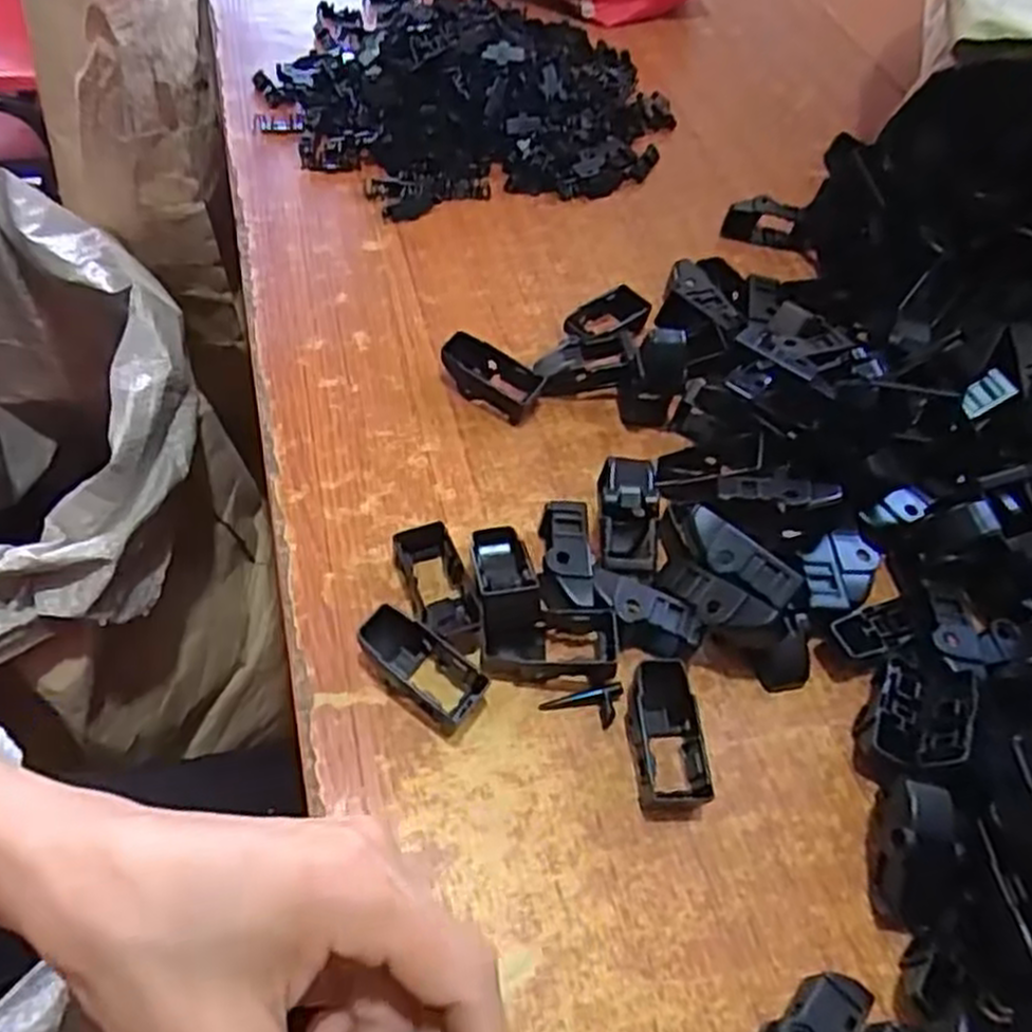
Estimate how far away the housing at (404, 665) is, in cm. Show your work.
Endpoints: (363, 623), (472, 709)
True size ≈ 5.3 cm
Apparent size = √((472 − 363)² + (709 − 623)²) = 139 px
Focal length ≈ 820 px
Distance = focal length × true size / apparent size = 820 × 5.3 / 139 = 31.3 cm
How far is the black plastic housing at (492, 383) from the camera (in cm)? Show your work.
Endpoints: (441, 349), (535, 404)
True size ≈ 5.2 cm
Apparent size = √((535 − 441)² + (404 − 349)²) = 109 px
Distance = focal length × true size / apparent size = 820 × 5.2 / 109 = 39.1 cm
